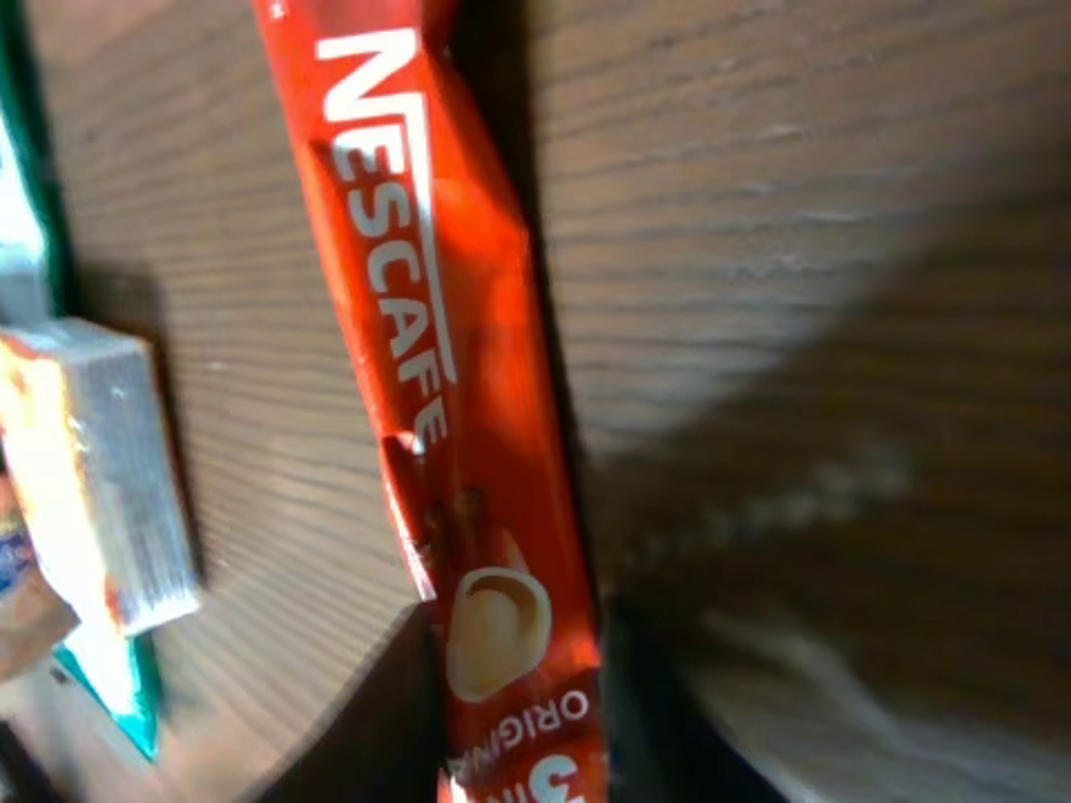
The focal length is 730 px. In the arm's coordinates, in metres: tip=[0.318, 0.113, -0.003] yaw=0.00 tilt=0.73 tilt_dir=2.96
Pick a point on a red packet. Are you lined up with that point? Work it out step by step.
Red packet: at (418, 226)
Going straight down, the gripper lands at: (507, 663)
Offset right in the picture ≈ -0.015 m
Offset up in the picture ≈ 0.055 m
Picture right, in the arm's axes = (cos(yaw), sin(yaw)) = (cos(0.00), sin(0.00)) = (1.000, 0.000)
Picture up, in the arm's axes = (-sin(yaw), cos(yaw)) = (0.000, 1.000)
Move = offset right × picture right + offset up × picture up = -0.015 × (1.000, 0.000) + 0.055 × (0.000, 1.000) = (-0.015, 0.055) m
Target = tip + move = (0.318, 0.113) + (-0.015, 0.055) = (0.303, 0.168) m
Length of the move = √((-0.015)² + 0.055²) = 0.057 m
Lined up (within 0.02 m)? 0.057 ≥ 0.02, so no
